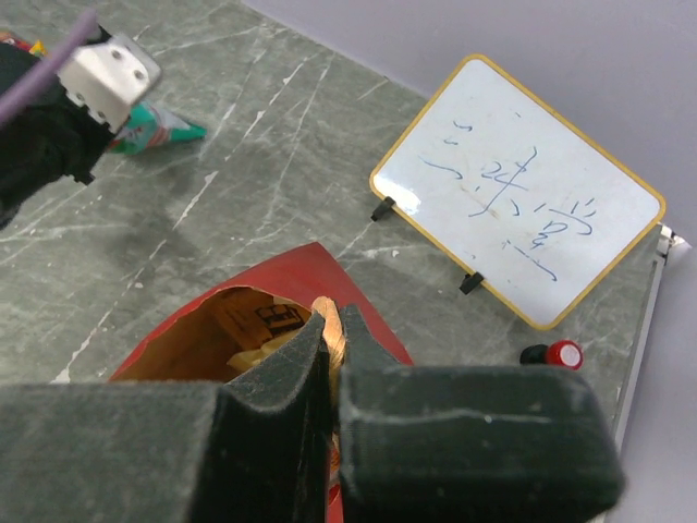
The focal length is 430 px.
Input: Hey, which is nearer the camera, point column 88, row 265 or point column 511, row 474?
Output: point column 511, row 474
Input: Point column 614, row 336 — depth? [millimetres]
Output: ~572 mm
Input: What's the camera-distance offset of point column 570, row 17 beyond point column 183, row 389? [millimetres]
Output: ~436 mm
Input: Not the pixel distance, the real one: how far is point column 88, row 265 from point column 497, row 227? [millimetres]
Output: ~494 mm
